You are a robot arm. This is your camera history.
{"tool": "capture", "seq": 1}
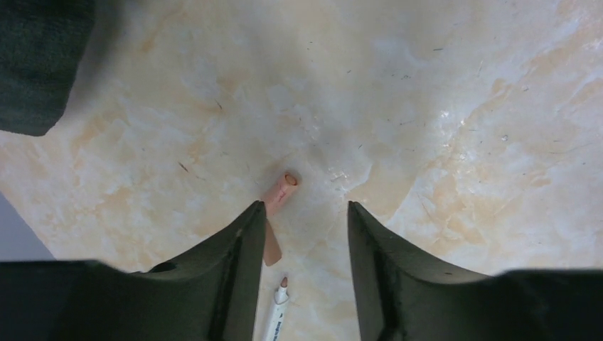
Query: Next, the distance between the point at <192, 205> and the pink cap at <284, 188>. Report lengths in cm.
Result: 8.1 centimetres.
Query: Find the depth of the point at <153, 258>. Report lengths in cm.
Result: 25.9 centimetres.
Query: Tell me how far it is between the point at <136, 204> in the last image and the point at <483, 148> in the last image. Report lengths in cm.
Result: 24.4 centimetres.
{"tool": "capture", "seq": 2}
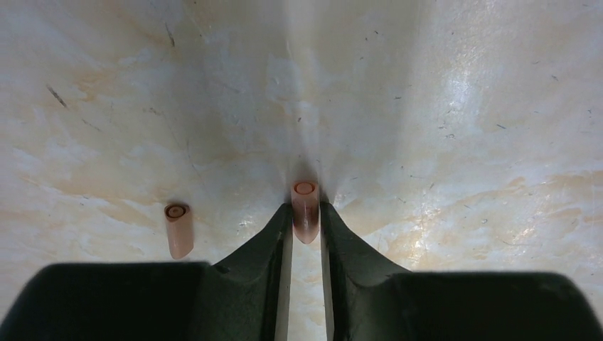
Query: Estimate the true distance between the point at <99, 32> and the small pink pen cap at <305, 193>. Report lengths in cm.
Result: 9.5 centimetres.
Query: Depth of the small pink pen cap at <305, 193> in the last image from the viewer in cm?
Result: 13.4 centimetres.
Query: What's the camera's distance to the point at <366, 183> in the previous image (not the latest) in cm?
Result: 17.8 centimetres.
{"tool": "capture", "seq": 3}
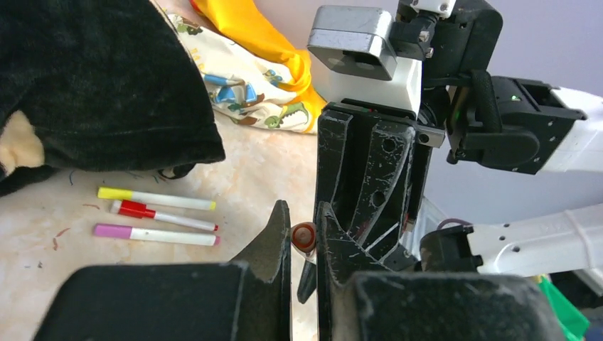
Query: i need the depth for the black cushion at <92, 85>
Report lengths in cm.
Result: 21.2 centimetres.
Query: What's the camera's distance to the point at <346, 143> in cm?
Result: 19.0 centimetres.
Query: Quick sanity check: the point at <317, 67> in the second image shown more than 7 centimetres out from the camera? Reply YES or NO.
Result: YES.
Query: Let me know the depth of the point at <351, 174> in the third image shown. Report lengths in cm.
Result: 20.4 centimetres.
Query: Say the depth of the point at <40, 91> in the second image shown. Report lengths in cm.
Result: 11.7 centimetres.
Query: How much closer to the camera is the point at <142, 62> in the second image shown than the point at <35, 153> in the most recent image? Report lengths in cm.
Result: 11.6 centimetres.
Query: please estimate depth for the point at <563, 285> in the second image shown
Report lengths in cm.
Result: 3.3 centimetres.
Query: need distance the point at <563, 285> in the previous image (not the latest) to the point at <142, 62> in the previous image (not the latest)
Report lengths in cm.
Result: 12.6 centimetres.
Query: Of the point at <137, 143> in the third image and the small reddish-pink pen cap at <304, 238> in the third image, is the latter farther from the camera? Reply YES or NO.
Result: NO.
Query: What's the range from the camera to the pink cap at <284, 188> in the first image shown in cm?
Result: 18.7 centimetres.
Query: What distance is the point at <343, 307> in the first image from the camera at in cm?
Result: 21.6 centimetres.
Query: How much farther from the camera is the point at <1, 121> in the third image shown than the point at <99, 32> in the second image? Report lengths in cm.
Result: 8.1 centimetres.
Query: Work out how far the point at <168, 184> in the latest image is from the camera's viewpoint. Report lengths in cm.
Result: 36.0 centimetres.
